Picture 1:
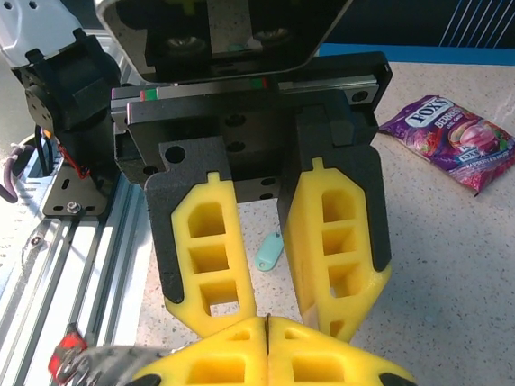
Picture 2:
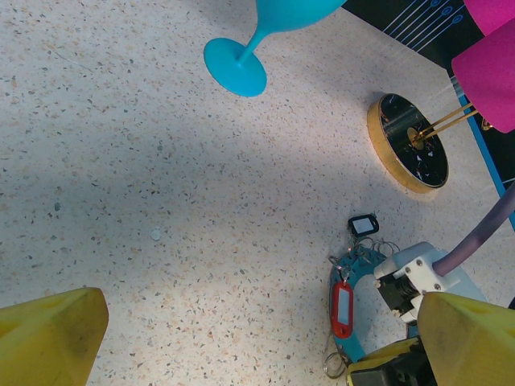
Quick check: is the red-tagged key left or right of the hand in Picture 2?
right

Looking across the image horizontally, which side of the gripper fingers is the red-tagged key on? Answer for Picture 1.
left

